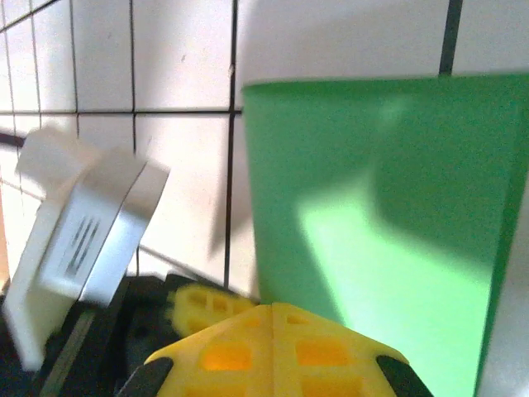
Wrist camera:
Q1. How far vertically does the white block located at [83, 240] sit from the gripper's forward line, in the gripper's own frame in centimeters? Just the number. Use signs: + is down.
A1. -1.8

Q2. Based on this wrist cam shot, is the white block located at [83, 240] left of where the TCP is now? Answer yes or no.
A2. yes

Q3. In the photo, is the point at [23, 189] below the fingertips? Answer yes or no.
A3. no

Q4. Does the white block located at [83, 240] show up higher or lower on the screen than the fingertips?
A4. higher

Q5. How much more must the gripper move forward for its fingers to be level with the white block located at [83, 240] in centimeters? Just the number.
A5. 1.4

